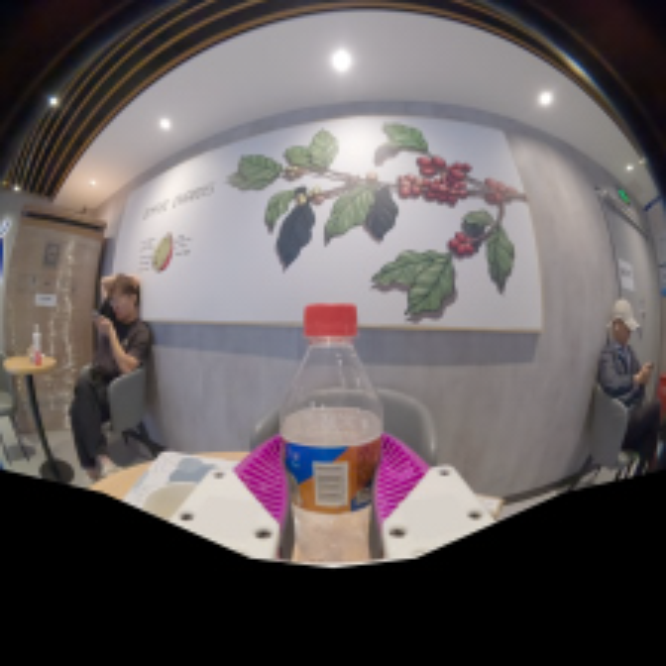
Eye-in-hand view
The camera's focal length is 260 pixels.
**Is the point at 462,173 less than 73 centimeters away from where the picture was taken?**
Nope

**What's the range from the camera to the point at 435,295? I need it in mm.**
Looks like 1054 millimeters.

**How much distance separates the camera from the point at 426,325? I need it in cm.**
I'd say 107.0 centimeters.

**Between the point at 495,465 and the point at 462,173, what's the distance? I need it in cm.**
roughly 151.0 centimeters

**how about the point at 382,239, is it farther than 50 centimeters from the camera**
Yep

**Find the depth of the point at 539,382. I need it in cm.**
I'd say 98.1 centimeters.

